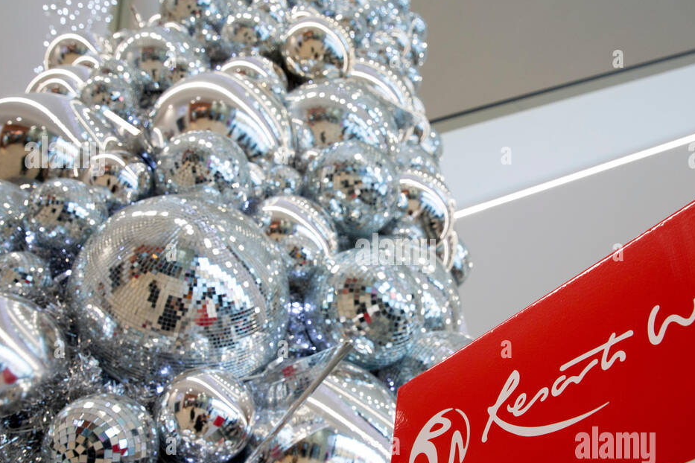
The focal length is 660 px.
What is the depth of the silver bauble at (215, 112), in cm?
93.7
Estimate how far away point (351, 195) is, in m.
0.946
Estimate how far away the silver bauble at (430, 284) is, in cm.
95.2
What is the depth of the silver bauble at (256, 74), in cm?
112.0
